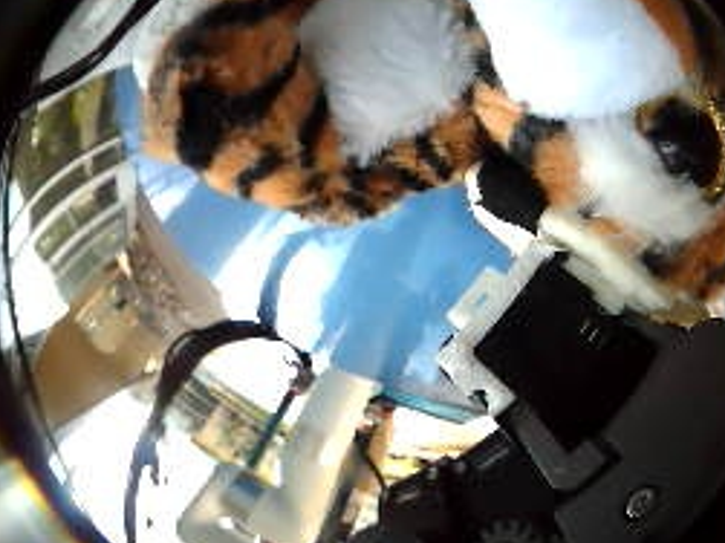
Which is closer: the spot at <345, 316>, the spot at <322, 414>?
A. the spot at <322, 414>
B. the spot at <345, 316>
B
How far is the spot at <327, 428> from where the picture was taken?
A. 28.6 centimeters
B. 15.2 centimeters
C. 8.1 centimeters
A
I'd like the distance from the camera to the spot at <293, 252>.
A. 33.6 centimeters
B. 8.2 centimeters
C. 67.8 centimeters
D. 16.6 centimeters
D
Say the depth of the spot at <304, 434>.
A. 12.6 centimeters
B. 27.6 centimeters
C. 60.2 centimeters
D. 5.8 centimeters
B
